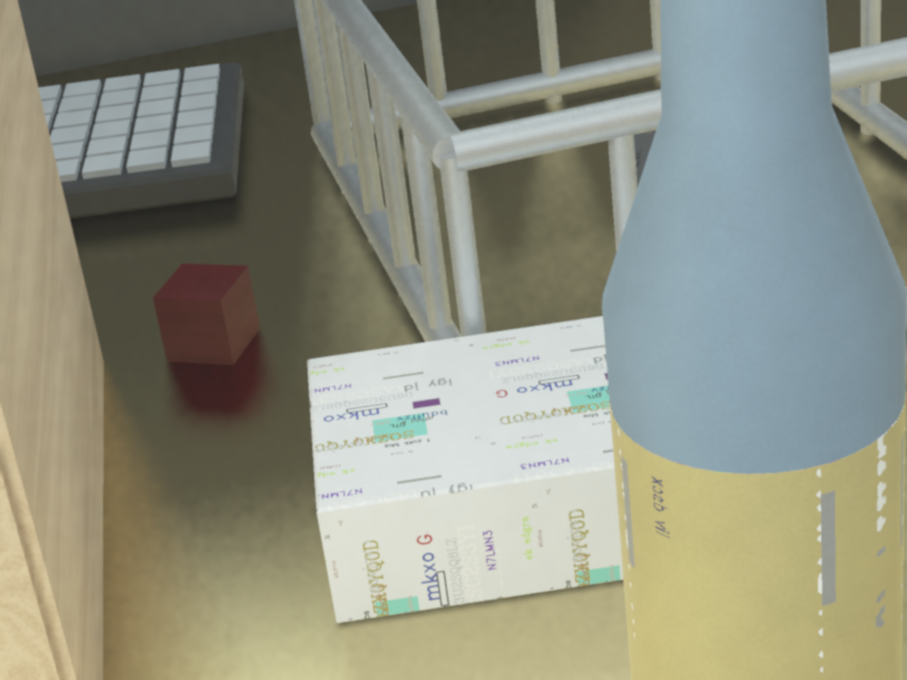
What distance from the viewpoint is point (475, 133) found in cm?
53.7

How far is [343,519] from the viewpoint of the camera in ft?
1.607

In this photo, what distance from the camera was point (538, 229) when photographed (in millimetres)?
709

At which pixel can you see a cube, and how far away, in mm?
(206,314), 634 mm

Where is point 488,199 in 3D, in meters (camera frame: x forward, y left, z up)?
(0.738, -0.014, 0.057)

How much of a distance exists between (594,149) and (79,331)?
0.868 feet

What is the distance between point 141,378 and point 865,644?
335 millimetres

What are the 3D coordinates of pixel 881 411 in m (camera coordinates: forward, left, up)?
(0.351, -0.083, -0.014)

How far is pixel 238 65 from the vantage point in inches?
34.28

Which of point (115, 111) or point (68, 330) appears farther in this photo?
point (115, 111)

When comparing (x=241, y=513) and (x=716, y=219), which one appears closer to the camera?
(x=716, y=219)

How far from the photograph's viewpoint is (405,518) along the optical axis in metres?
0.492

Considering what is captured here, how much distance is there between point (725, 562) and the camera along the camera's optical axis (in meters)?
0.359

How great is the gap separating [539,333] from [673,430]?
20.9 centimetres

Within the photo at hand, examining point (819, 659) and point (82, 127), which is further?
point (82, 127)

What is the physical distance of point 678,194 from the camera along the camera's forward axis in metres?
0.337

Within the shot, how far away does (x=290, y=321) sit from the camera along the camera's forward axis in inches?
26.21

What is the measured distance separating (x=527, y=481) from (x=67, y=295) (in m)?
0.177
